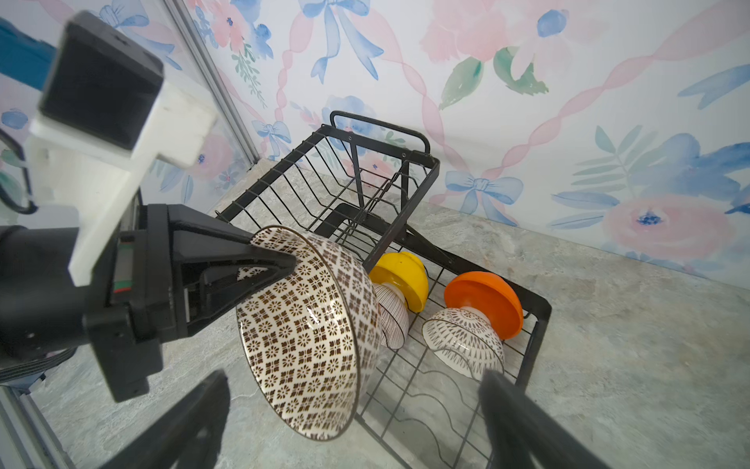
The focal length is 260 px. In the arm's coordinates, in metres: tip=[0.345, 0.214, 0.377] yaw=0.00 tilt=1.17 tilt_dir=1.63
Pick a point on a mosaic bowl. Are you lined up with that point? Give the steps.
Mosaic bowl: at (308, 336)
Going straight down, the gripper lands at: (389, 447)
Error right in the image: about -0.047 m
Error up in the image: about 0.053 m
Image right, in the arm's axes = (cos(yaw), sin(yaw)) = (cos(0.00), sin(0.00)) = (1.000, 0.000)
Image up, in the arm's axes = (-sin(yaw), cos(yaw)) = (0.000, 1.000)
Move = error right * image right + error up * image up = -0.047 * (1.000, 0.000) + 0.053 * (0.000, 1.000) = (-0.047, 0.053) m
New position = tip + move = (0.345, 0.214) + (-0.047, 0.053) = (0.298, 0.267) m
Distance to move = sqrt((-0.047)^2 + 0.053^2) = 0.071 m
Lined up (within 0.02 m)? 0.071 >= 0.02, so no
